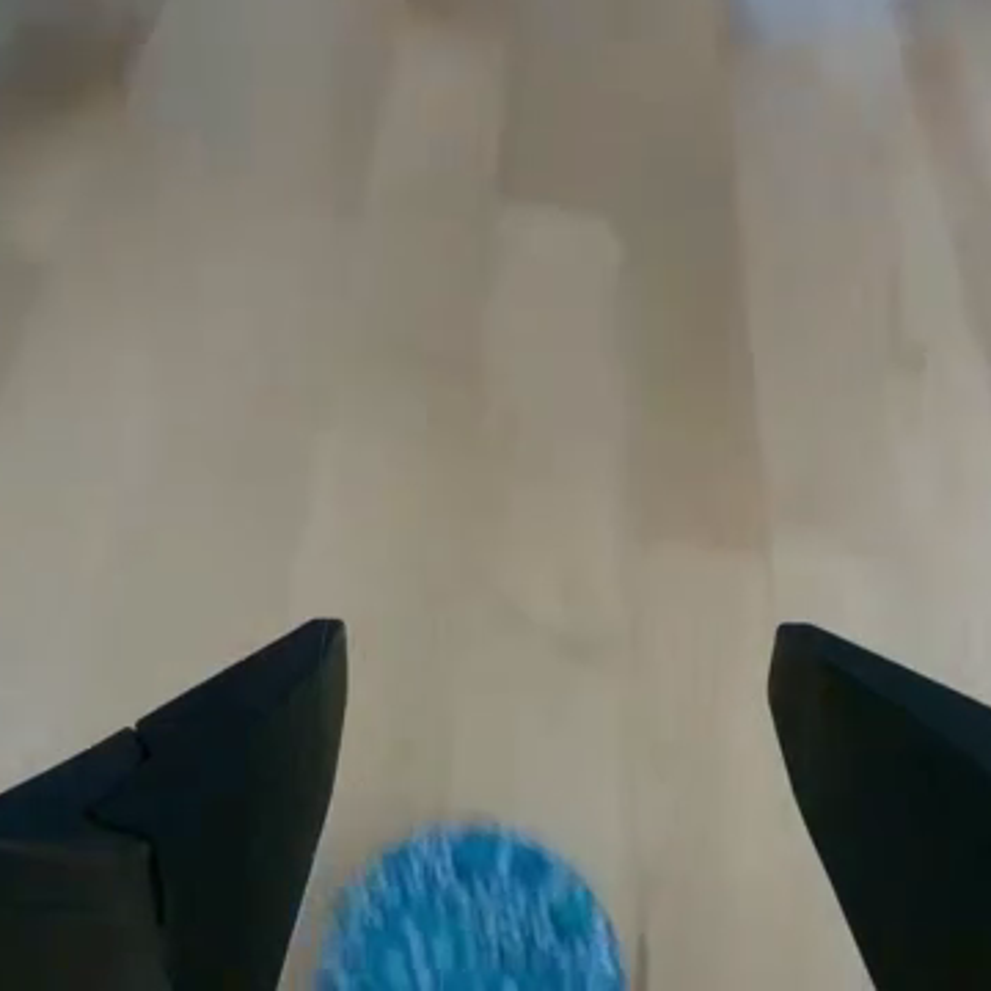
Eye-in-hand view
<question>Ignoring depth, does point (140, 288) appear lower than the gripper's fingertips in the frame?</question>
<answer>Nope.</answer>
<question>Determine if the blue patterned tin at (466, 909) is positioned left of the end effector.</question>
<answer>Yep.</answer>
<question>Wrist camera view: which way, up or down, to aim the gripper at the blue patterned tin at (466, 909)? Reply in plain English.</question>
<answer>To line up on the blue patterned tin at (466, 909), the camera view shows the gripper should go down.</answer>
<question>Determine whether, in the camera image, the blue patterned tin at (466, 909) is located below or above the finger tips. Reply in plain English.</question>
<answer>The blue patterned tin at (466, 909) appears below the finger tips in the camera image.</answer>
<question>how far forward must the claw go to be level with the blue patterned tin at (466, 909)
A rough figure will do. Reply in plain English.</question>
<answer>Projected onto the approach axis, the distance from the fingertips to the blue patterned tin at (466, 909) comes to 5 centimetres.</answer>
